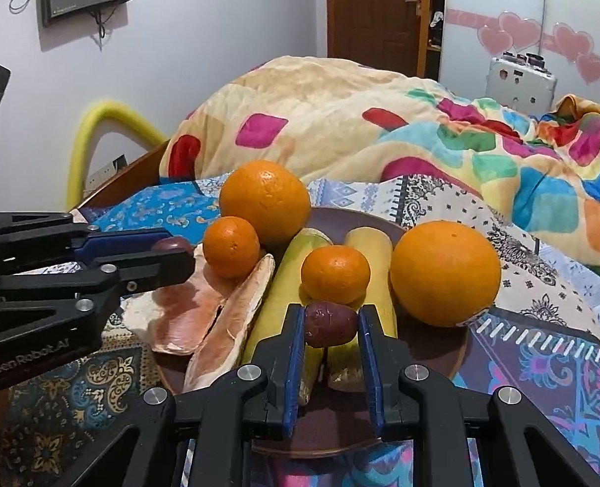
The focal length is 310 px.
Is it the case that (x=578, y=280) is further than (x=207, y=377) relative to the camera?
Yes

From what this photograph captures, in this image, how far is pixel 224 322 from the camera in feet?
0.489

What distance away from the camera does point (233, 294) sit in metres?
0.174

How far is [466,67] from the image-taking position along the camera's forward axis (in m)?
1.410

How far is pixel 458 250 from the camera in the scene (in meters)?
0.137

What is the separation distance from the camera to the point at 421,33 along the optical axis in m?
1.410

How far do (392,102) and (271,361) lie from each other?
0.651 meters

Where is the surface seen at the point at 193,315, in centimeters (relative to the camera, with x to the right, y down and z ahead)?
(-6.0, 3.9, 16.0)

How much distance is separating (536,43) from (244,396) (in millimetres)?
2040

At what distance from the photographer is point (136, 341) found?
7.13 inches

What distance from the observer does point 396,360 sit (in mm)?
81

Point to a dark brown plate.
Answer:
[441, 349]

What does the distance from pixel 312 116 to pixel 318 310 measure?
485 millimetres

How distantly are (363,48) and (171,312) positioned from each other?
266.7cm

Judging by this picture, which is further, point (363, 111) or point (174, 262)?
point (363, 111)

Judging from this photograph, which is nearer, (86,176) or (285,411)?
(285,411)

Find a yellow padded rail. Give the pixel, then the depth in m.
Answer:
(85, 132), 0.908 m

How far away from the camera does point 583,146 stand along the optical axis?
0.467 metres

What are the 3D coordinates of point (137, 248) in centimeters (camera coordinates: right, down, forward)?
(-8.8, 0.3, 14.8)
